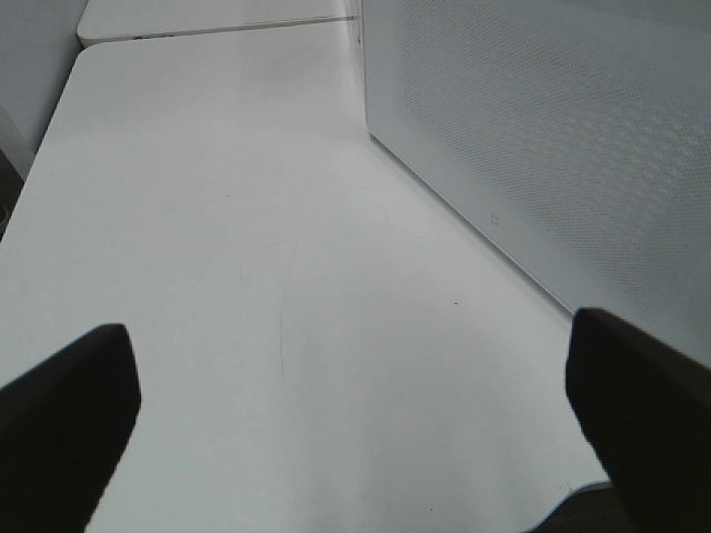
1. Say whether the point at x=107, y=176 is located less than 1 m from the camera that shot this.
yes
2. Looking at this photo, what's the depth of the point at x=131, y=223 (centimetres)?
Around 51.0 cm.
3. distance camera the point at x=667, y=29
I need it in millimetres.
About 252 mm.
